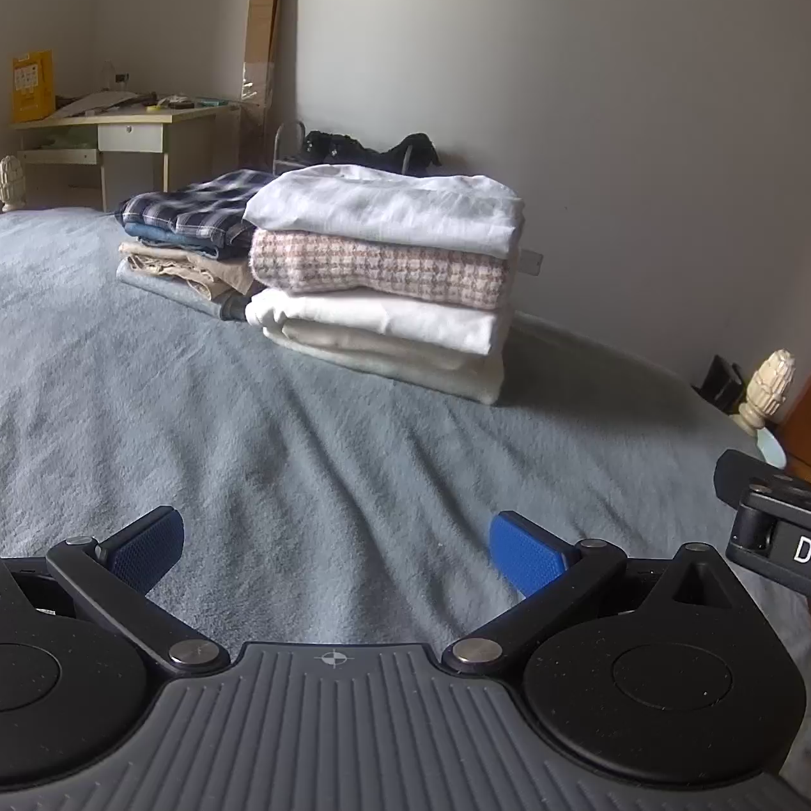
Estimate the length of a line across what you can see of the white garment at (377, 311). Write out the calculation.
True span: about 4.4 cm
Opposite edges: (375, 333), (380, 292)
Span in the image = sqrt((380 - 375)^2 + (333 - 292)^2) = 41 px
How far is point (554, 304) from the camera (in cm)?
170.6
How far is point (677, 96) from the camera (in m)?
1.091
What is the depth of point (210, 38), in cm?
143.5
